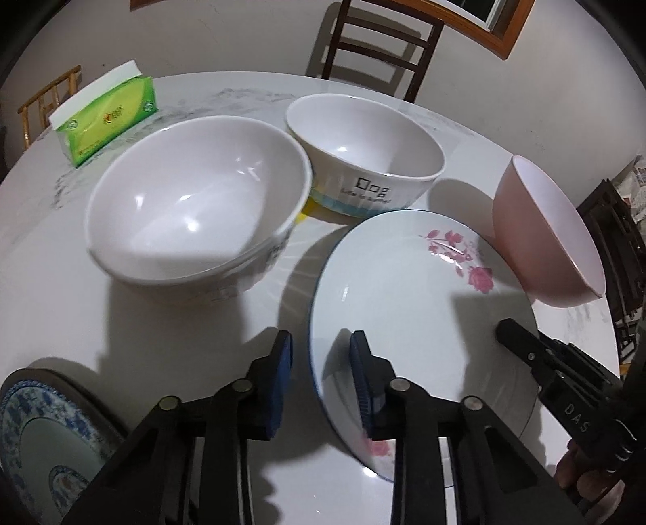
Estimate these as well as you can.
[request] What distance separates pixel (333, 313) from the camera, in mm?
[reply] 117 millimetres.
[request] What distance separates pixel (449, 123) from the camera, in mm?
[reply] 359 millimetres.
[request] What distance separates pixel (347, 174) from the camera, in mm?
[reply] 123 millimetres.
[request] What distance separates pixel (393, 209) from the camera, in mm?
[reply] 151 millimetres.
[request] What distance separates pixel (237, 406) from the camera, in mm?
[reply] 66 millimetres.
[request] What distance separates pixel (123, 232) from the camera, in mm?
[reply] 104 millimetres.
